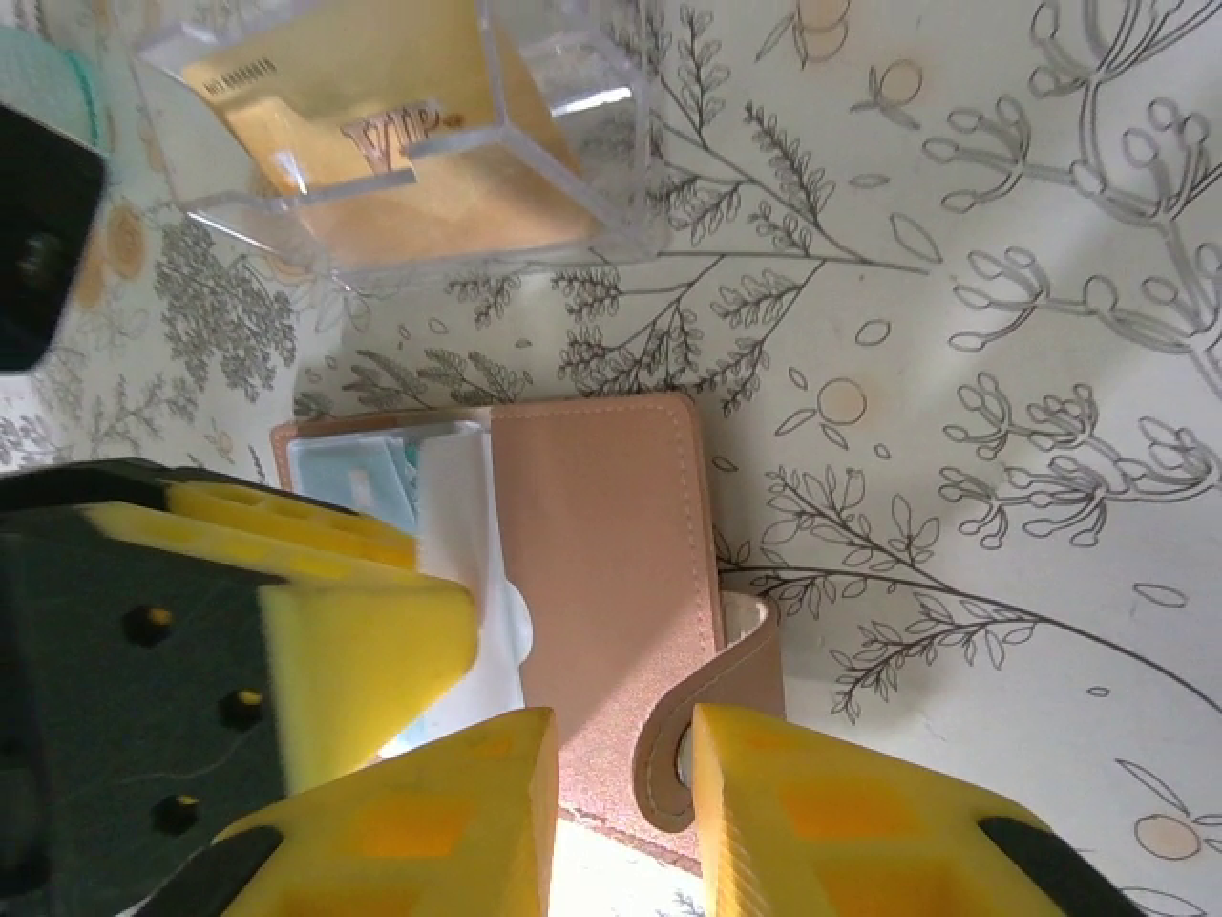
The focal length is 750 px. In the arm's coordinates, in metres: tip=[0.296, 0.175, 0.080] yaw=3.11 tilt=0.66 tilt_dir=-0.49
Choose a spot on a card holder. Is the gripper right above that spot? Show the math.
Card holder: at (590, 553)
Spot straight below the gripper: (763, 632)
Gap right in the image ≈ -0.045 m
Gap up in the image ≈ 0.004 m
Image right, in the arm's axes = (cos(yaw), sin(yaw)) = (cos(3.11), sin(3.11)) = (-1.000, 0.032)
Image up, in the arm's axes = (-sin(yaw), cos(yaw)) = (-0.032, -1.000)
Move = gap right × image right + gap up × image up = -0.045 × (-1.000, 0.032) + 0.004 × (-0.032, -1.000) = (0.045, -0.005) m
New position = tip + move = (0.296, 0.175) + (0.045, -0.005) = (0.341, 0.170) m
Length of the move = √(0.045² + (-0.005)²) = 0.045 m
Lined up (within 0.02 m)? 0.045 ≥ 0.02, so no
